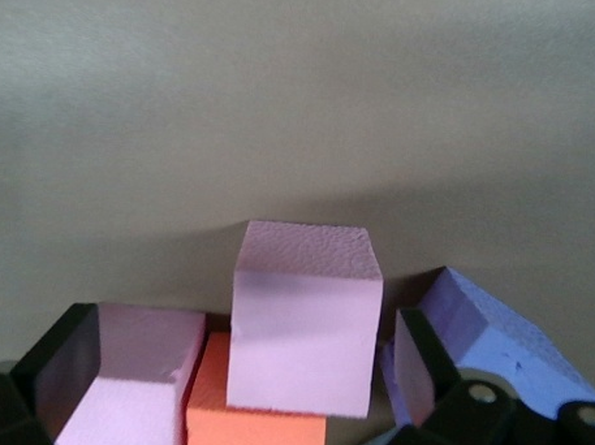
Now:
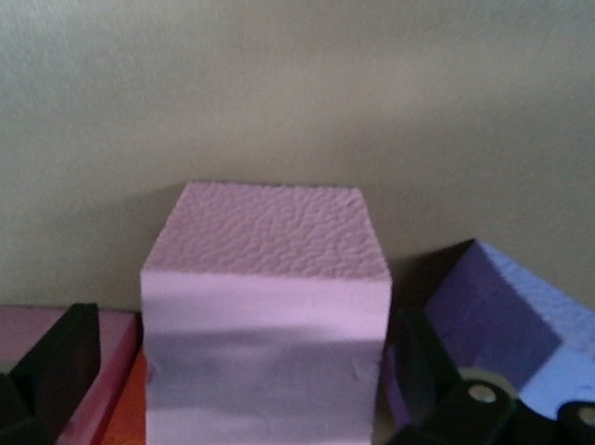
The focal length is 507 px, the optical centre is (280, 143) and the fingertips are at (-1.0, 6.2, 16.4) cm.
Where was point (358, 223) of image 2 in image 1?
[364, 249]
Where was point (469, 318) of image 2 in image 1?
[439, 317]
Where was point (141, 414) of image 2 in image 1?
[223, 369]
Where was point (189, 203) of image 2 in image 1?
[254, 233]
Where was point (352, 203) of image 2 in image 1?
[360, 237]
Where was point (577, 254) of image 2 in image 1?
[517, 279]
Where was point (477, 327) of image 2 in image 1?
[442, 322]
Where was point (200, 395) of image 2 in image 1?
[263, 354]
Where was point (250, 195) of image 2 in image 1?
[293, 230]
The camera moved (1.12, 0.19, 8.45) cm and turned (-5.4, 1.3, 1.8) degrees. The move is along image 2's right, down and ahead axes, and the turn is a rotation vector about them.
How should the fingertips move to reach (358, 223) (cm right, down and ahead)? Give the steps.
Match in image 1: (364, 249)
Lens distortion: small
Without the rotation = (364, 249) rotated by (5.4, -1.3, -1.8) degrees = (354, 197)
Parallax in y = 197 - 223 = -26 px
Pixels from centre = 197 - 143 = 54 px
Depth = (focal length * move down - pixels from centre * move ahead) / parallax = (507 * 0.19 - 54 * 8.45) / (-26) = (96.33 - 456.3) / (-26) = -359.97 / (-26) = 13.8 cm
Right of the camera = (x - centre x) * depth / focal length = (358 - 280) * 13.8 / 507 = 2.1 cm
Down from the camera = (y - centre y) * depth / focal length = (223 - 143) * 13.8 / 507 = 2.2 cm
From the fingertips = (right, down, depth) - fingertips = (2.1, 2.2, 13.8) - (-1.0, 6.2, 16.4) = (3.1, -4.0, -2.6) cm
Between the fingers? no
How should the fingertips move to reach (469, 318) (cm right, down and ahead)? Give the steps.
Match in image 1: (439, 317)
Lens distortion: small
Without the rotation = (439, 317) rotated by (5.4, -1.3, -1.8) degrees = (427, 259)
Parallax in y = 259 - 318 = -59 px
Pixels from centre = 259 - 143 = 116 px
Depth = (focal length * move down - pixels from centre * move ahead) / parallax = (507 * 0.19 - 116 * 8.45) / (-59) = (96.33 - 980.2) / (-59) = -883.87 / (-59) = 15.0 cm
Right of the camera = (x - centre x) * depth / focal length = (469 - 280) * 15.0 / 507 = 5.6 cm
Down from the camera = (y - centre y) * depth / focal length = (318 - 143) * 15.0 / 507 = 5.2 cm
From the fingertips = (right, down, depth) - fingertips = (5.6, 5.2, 15.0) - (-1.0, 6.2, 16.4) = (6.6, -1.0, -1.4) cm
Between the fingers? no
